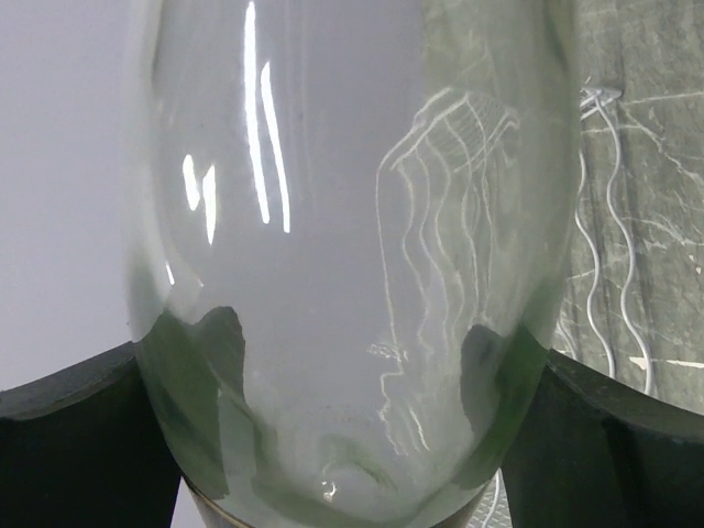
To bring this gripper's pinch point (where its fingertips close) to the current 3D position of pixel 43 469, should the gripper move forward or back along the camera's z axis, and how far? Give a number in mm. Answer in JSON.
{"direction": "back", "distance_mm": 80}

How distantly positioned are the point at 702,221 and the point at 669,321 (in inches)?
3.17

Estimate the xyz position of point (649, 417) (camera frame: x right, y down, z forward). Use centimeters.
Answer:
(4.7, 2.4, 7.2)

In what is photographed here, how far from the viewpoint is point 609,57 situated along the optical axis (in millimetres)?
415

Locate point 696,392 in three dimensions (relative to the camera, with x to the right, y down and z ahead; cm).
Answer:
(25.6, 9.5, 33.9)

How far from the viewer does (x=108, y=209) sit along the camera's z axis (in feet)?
1.77

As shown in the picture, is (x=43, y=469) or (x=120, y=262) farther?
(x=120, y=262)

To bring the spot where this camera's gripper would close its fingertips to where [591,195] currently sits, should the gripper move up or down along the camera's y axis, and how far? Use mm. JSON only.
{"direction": "up", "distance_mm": 83}

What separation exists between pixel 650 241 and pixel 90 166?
0.57 m

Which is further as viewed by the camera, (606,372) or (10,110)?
(10,110)

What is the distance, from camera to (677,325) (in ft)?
1.16

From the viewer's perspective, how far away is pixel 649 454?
6.2 cm

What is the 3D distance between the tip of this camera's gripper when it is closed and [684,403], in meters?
0.34

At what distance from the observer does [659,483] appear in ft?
0.20

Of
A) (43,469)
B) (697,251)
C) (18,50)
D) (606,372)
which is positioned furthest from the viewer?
(18,50)

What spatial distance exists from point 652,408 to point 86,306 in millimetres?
561

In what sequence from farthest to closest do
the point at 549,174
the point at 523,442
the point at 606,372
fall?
1. the point at 549,174
2. the point at 606,372
3. the point at 523,442

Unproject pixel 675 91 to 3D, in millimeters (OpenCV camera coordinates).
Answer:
(250, -133, 355)

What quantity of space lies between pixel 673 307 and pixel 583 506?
349 mm

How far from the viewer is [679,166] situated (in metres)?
0.35

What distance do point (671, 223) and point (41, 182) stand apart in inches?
24.04

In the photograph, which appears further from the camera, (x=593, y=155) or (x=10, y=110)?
(x=10, y=110)

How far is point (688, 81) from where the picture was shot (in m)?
0.35

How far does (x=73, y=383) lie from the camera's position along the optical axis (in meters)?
0.09

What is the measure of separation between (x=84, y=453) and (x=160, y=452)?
0.101 feet

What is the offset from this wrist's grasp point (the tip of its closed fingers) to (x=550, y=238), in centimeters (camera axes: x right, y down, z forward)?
(20.9, -4.6, 34.1)

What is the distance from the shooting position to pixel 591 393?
0.282ft
